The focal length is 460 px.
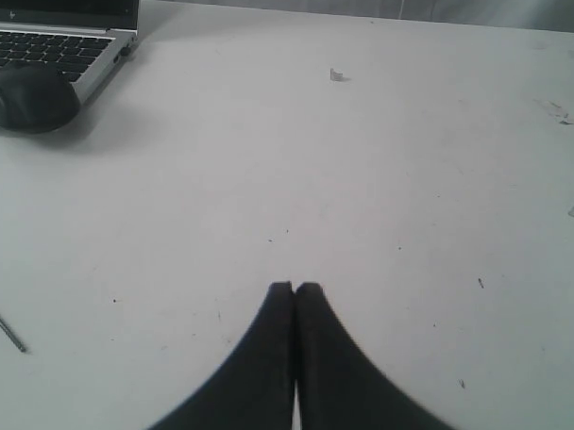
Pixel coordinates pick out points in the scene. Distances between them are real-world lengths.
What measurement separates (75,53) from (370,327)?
1.322ft

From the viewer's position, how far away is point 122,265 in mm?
294

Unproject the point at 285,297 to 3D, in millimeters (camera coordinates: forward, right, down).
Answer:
(107, 0, 19)

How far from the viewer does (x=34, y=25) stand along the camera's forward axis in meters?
0.51

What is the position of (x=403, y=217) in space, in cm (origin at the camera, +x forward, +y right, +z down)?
(34.1, 8.5, 0.2)

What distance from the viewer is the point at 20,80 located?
14.24 inches

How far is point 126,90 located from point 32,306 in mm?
266

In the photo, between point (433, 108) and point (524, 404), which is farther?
point (433, 108)

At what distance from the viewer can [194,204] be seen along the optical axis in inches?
13.42

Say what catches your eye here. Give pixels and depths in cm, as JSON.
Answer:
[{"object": "laptop", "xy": [54, 43], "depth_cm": 48.6}, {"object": "dark mouse", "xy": [30, 94], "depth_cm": 36.2}]

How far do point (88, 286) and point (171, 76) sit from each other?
0.28 metres

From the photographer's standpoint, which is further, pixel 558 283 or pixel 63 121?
pixel 63 121

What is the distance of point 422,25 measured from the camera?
64.1cm

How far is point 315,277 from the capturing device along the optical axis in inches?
11.59

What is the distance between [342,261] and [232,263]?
71 mm

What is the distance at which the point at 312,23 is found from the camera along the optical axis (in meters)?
0.63

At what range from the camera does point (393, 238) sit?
1.065 ft

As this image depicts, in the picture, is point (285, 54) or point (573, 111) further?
point (285, 54)
